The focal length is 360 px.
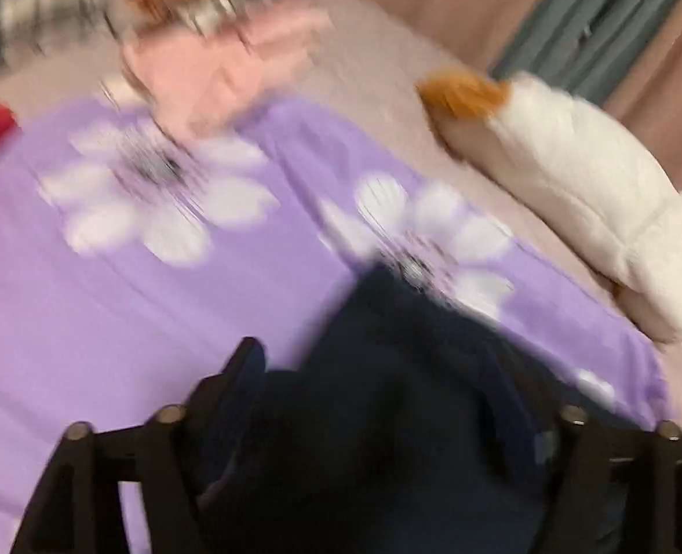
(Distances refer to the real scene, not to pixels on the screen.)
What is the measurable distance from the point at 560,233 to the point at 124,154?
525 millimetres

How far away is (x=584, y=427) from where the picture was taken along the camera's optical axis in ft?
0.22

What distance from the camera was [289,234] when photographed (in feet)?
1.17

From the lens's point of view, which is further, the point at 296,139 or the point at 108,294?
the point at 296,139

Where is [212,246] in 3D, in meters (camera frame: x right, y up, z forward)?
(-0.120, 0.027, 0.317)

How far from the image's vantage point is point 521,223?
409 millimetres

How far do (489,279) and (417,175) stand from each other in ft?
0.51

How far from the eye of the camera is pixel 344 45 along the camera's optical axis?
2.013 feet

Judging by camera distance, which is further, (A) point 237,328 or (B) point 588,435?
(A) point 237,328

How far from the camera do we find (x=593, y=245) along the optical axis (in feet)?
1.14

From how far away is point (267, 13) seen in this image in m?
0.32

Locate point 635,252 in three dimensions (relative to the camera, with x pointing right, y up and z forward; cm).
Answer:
(35.8, 2.3, 32.4)

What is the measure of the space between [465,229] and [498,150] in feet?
0.39

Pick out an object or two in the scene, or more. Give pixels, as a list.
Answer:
- dark navy garment (387, 428)

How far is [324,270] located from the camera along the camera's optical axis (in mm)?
343

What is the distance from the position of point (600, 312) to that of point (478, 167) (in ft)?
0.84

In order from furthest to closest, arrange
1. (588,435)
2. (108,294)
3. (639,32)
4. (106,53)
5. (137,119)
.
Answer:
(639,32) → (106,53) → (137,119) → (108,294) → (588,435)

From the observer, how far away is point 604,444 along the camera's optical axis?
59 millimetres
